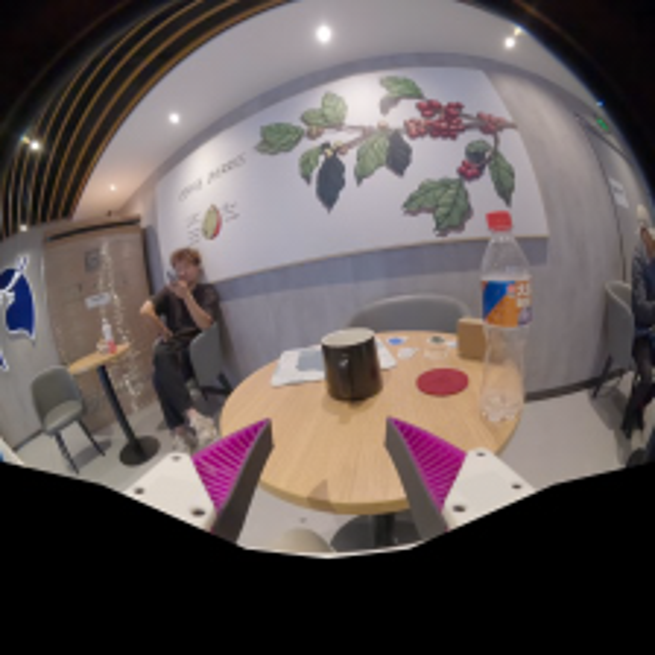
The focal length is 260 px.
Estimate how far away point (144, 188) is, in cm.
183.7
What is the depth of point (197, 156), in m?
1.51
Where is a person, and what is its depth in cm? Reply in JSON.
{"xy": [188, 317], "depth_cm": 179.1}
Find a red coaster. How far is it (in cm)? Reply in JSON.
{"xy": [443, 381], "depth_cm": 40.2}
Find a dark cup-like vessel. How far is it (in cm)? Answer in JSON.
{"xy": [349, 366], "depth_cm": 39.3}
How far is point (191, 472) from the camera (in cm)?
8.0
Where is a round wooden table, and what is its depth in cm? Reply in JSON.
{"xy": [293, 445], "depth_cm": 31.8}
